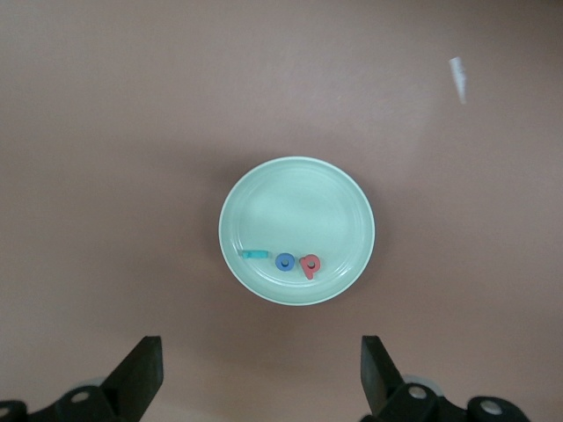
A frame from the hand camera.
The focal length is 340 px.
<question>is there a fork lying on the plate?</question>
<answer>no, there isn't</answer>
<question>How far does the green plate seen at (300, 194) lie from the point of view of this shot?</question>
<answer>17.4 inches</answer>
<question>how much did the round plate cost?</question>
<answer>can't tell from the photo</answer>
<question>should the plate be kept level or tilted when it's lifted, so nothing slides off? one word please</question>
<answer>level</answer>
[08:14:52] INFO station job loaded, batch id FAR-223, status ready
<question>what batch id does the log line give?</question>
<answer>FAR-223</answer>
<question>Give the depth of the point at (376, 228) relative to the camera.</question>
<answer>17.8 inches</answer>
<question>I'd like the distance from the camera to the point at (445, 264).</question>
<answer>18.1 inches</answer>
